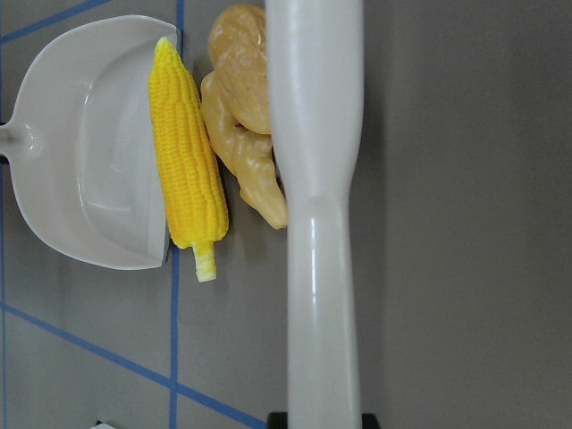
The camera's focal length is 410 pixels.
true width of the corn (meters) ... 0.05
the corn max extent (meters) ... 0.21
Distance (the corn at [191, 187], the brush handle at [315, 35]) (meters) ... 0.21
